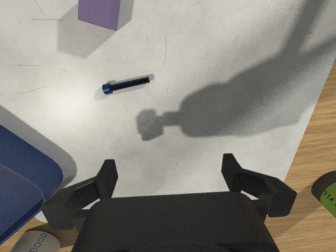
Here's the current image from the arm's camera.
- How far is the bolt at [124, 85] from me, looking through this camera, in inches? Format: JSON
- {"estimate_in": 6.0}
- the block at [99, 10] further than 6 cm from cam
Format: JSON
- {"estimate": true}
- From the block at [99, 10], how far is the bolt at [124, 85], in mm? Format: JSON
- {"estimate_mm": 55}
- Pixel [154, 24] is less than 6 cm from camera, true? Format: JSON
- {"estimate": false}
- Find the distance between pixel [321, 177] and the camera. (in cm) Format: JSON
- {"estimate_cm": 21.4}
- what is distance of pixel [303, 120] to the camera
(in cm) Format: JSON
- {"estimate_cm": 18.1}
